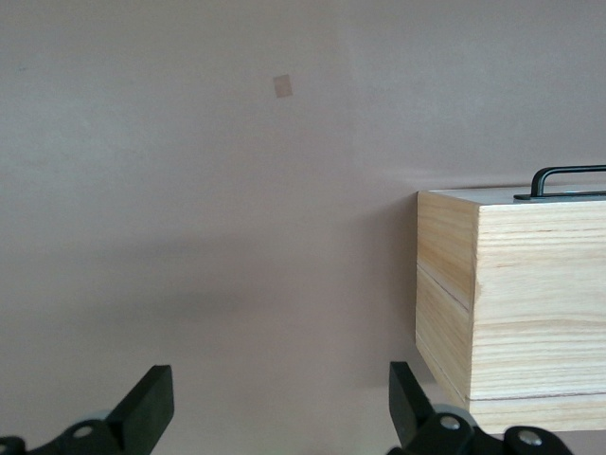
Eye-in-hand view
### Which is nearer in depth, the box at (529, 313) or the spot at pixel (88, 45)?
the box at (529, 313)

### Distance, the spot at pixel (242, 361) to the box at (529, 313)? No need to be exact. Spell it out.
forty-two centimetres

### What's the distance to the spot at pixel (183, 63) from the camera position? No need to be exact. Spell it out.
fifty-two centimetres

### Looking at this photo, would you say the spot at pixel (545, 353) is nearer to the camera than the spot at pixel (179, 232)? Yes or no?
yes

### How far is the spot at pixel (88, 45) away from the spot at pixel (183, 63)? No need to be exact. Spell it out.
thirteen centimetres

